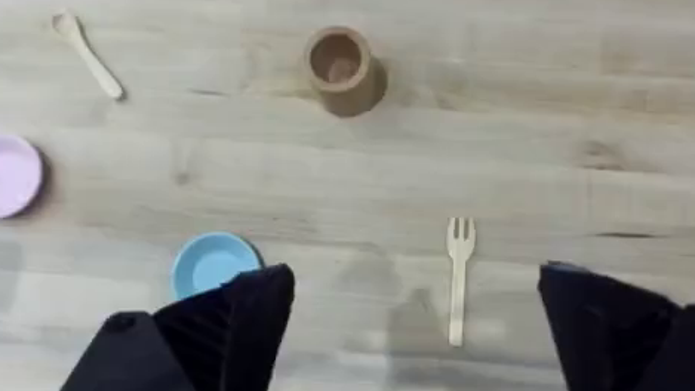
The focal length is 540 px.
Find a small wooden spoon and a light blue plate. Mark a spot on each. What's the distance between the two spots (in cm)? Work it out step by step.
Small wooden spoon: pixel (88, 52), depth ≈ 51.9 cm
Light blue plate: pixel (214, 262), depth ≈ 48.5 cm
Offset in the image plane ≈ 24.1 cm
Depth offset = 51.9 - 48.5 = 3.4 cm
Straight-line distance = sqrt(offset in the image plane^2 + depth offset^2) = sqrt(24.1^2 + 3.4^2) = 24.3 cm
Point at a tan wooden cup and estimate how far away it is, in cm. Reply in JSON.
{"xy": [338, 68], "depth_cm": 48.6}
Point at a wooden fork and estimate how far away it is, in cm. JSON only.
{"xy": [457, 277], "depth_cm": 47.8}
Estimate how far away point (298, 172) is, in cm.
49.8
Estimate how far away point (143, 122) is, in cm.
51.0
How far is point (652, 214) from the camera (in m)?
0.48
